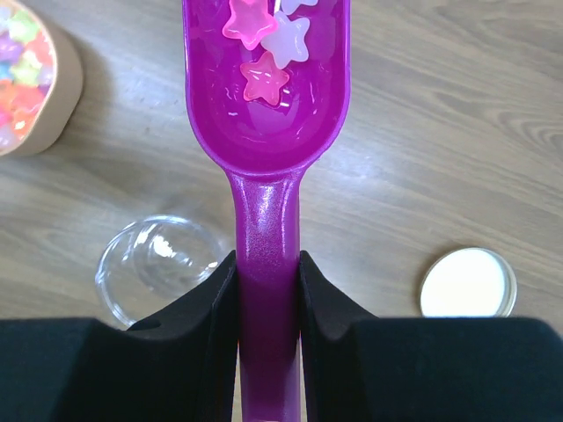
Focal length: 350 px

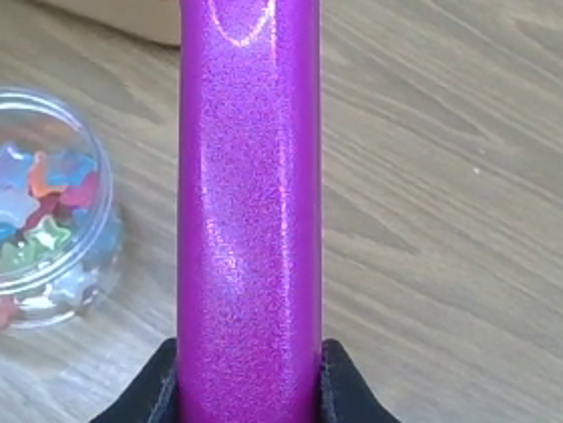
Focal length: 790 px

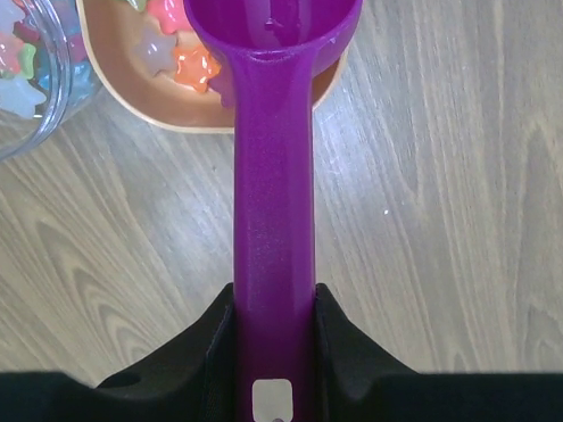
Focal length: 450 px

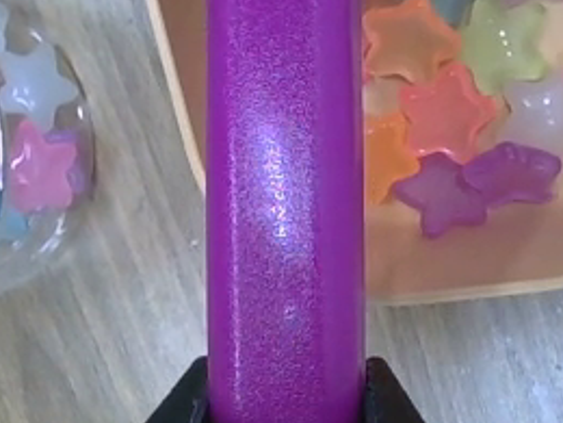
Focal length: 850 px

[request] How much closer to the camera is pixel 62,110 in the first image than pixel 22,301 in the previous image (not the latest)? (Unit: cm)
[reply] 4.9 cm
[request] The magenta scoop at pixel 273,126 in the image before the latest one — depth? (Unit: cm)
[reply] roughly 12.6 cm
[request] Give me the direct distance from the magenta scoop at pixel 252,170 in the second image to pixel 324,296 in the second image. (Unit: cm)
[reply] roughly 23.8 cm
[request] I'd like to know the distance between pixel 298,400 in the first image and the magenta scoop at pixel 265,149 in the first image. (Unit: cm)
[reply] roughly 9.1 cm
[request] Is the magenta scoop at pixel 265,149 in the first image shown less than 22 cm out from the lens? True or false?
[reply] true
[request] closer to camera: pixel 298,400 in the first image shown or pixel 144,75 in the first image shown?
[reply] pixel 298,400 in the first image shown
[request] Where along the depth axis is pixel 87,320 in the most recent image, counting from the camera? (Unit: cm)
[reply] roughly 22.7 cm
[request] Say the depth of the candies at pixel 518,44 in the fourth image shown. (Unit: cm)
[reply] roughly 18.3 cm
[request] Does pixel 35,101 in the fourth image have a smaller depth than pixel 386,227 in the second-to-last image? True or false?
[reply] true
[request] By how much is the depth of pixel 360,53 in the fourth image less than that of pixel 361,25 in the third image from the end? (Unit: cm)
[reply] 28.4 cm
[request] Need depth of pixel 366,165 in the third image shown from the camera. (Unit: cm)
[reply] roughly 25.1 cm
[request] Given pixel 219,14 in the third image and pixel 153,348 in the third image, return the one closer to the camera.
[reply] pixel 219,14 in the third image
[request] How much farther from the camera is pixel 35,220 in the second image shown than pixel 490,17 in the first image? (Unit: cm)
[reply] 7.4 cm
